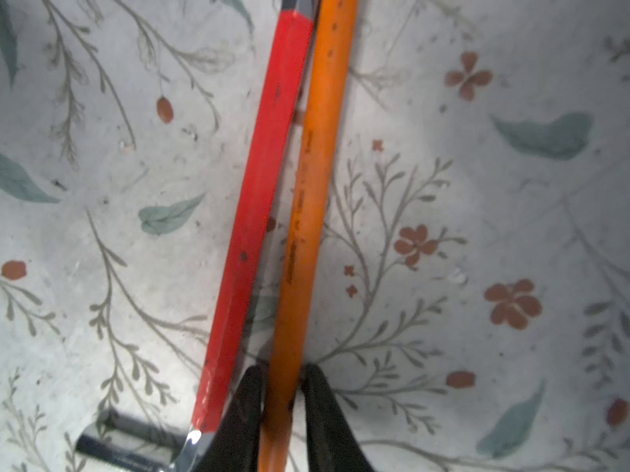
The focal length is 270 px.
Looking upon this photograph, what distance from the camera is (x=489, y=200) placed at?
0.090 meters

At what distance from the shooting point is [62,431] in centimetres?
9.9

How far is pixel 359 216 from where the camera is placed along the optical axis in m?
0.090

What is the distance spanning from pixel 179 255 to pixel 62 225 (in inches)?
1.84

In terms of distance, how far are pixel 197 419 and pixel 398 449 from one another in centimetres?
7.2

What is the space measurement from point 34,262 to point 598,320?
0.649ft

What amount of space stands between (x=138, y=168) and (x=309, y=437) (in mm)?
101

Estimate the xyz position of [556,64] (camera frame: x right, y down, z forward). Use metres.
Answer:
(0.070, -0.047, 0.085)

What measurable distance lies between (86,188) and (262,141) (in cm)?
6.8

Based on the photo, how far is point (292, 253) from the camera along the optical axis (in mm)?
82

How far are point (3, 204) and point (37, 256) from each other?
22mm

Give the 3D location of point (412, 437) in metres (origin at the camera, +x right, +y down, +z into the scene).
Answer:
(0.034, 0.067, 0.101)

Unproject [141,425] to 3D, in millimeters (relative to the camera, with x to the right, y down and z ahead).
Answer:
(-69, 71, 99)

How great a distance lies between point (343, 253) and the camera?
0.092 m

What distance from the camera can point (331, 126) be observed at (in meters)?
0.078

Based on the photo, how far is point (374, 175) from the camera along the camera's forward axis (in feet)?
0.290

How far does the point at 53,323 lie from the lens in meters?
0.093

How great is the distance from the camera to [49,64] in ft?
0.266

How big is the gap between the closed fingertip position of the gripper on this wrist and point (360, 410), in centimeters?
3.0

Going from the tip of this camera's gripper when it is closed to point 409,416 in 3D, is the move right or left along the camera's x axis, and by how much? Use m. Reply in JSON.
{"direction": "right", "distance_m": 0.045}

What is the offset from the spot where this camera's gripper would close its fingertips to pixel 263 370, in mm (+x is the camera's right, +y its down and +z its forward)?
(-7, -2, 2)

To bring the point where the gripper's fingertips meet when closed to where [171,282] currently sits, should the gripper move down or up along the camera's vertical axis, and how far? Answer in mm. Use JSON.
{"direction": "up", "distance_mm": 33}
